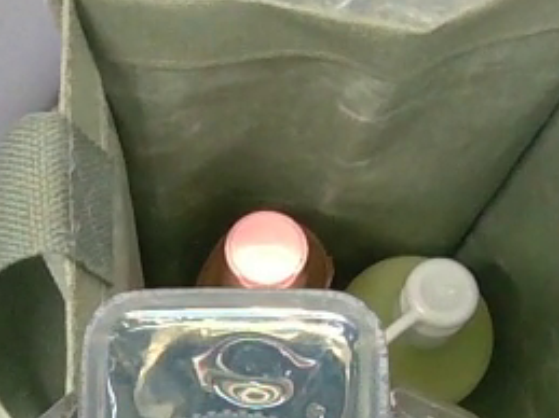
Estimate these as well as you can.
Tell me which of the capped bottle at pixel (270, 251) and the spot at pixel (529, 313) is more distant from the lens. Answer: That's the spot at pixel (529, 313).
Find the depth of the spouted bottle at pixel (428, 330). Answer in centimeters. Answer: It's about 34.8 centimeters away.
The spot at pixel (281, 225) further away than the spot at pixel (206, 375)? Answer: Yes
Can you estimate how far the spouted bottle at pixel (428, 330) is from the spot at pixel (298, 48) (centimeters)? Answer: The distance is about 14.2 centimeters.
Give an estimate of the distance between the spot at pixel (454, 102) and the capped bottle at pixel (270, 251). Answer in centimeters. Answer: approx 8.3 centimeters
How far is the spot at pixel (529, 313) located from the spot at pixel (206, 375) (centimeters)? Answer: Close to 28.8 centimeters.
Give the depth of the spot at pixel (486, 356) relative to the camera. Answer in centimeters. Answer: About 39.1 centimeters from the camera.
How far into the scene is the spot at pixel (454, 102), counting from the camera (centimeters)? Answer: The camera is 30.5 centimeters from the spot at pixel (454, 102).
